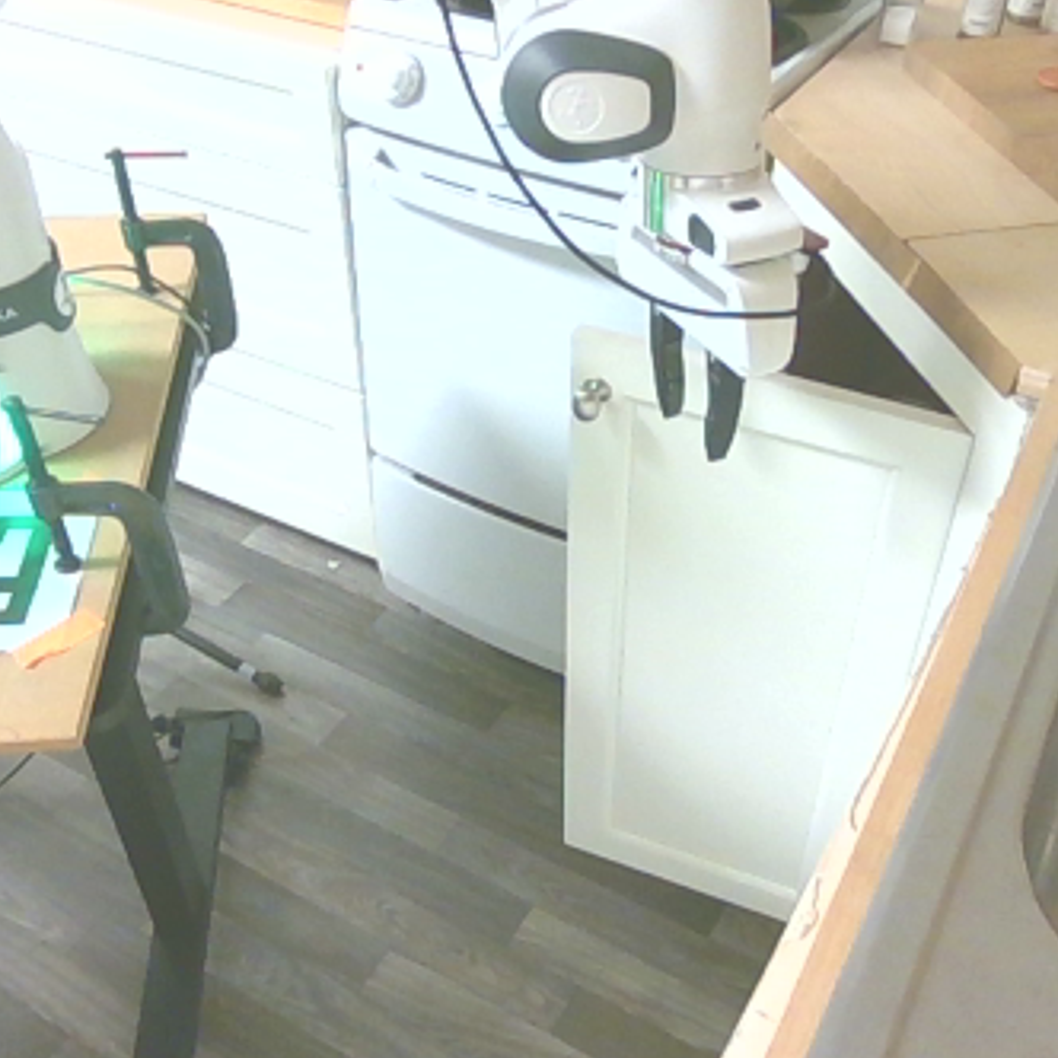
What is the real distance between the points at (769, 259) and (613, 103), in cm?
14.4
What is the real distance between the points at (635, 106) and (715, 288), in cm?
13.9
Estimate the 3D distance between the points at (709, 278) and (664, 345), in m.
0.110
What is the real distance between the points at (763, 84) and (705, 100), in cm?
4.2
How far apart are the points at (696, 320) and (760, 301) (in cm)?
7.8
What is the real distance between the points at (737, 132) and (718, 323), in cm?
12.7
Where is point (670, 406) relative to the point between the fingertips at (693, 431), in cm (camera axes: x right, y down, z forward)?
-1.6, -2.0, 1.9
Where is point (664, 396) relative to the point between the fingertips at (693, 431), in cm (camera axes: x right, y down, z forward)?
-2.2, -2.8, 1.2
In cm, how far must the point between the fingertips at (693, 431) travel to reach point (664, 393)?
3.9
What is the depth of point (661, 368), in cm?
97.4
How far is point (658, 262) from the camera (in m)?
0.921
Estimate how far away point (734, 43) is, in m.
0.781
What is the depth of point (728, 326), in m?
0.846
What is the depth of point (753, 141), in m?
0.828
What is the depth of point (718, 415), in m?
0.916
